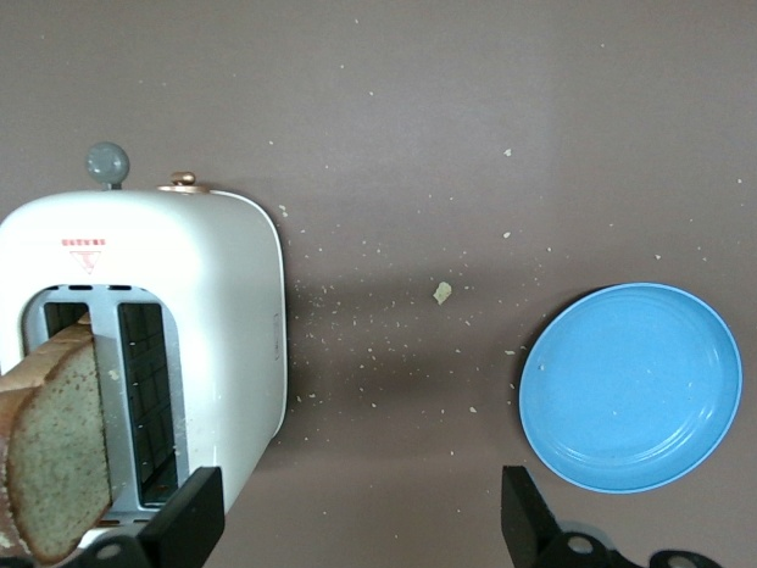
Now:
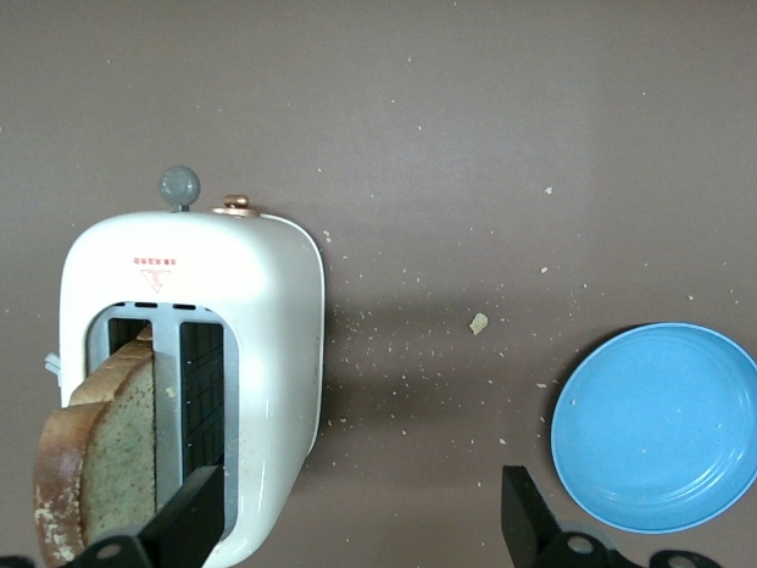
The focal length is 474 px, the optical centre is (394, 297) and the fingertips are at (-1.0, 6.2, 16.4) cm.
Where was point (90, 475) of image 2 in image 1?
[20, 461]
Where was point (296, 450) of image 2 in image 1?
[259, 427]
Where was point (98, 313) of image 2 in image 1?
[31, 298]
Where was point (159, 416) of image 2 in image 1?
[105, 399]
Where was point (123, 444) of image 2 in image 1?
[62, 428]
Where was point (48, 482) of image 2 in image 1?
out of view
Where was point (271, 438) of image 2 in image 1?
[221, 416]
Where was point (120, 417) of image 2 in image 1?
[54, 401]
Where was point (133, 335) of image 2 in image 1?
[76, 319]
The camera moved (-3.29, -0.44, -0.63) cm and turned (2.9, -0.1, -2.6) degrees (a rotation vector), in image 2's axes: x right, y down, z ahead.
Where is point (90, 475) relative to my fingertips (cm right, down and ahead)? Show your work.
Same point in image 1: (20, 461)
Lens distortion: small
With the camera's turn undone = (20, 461) rotated by (-2.9, 0.1, 2.6) degrees = (7, 471)
Shift in x = 7 - 90 = -83 px
Pixels from centre = 7 - 394 = -387 px
Depth = (focal length * move right - pixels from centre * move ahead) / shift = (474 * (-3.29) - (-387) * (-0.63)) / (-83) = (-1559.46 - 243.81) / (-83) = -1803.27 / (-83) = 21.7 cm
Right of the camera ≈ -14.1 cm
Down from the camera ≈ 8.2 cm
From the fingertips = (right, down, depth) - fingertips = (-14.1, 8.2, 21.7) - (-1.0, 6.2, 16.4) = (-13.1, 2.0, 5.3) cm
Would the fingertips close on that exact spot? no
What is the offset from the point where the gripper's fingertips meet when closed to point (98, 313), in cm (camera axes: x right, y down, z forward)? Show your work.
Same point in image 1: (31, 298)
Lens distortion: small
With the camera's turn undone = (31, 298) rotated by (-2.9, 0.1, 2.6) degrees = (32, 306)
Shift in x = 32 - 98 = -66 px
Pixels from centre = 32 - 394 = -362 px
Depth = (focal length * move right - pixels from centre * move ahead) / shift = (474 * (-3.29) - (-362) * (-0.63)) / (-66) = (-1559.46 - 228.06) / (-66) = -1787.52 / (-66) = 27.1 cm
Right of the camera ≈ -17.1 cm
Down from the camera ≈ 0.9 cm
From the fingertips = (right, down, depth) - fingertips = (-17.1, 0.9, 27.1) - (-1.0, 6.2, 16.4) = (-16.1, -5.3, 10.7) cm
Would the fingertips close on that exact spot? no
